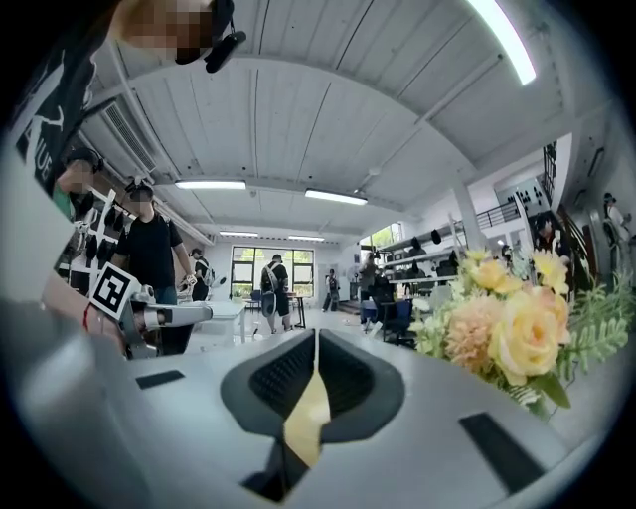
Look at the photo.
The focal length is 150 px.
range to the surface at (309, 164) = 2.29 meters
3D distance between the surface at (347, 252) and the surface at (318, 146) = 4.23 meters
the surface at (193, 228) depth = 3.59 meters
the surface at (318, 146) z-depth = 1.93 meters
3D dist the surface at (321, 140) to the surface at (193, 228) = 4.22 meters
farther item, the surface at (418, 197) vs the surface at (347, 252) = The surface at (347, 252)
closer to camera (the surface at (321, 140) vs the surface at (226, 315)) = The surface at (226, 315)
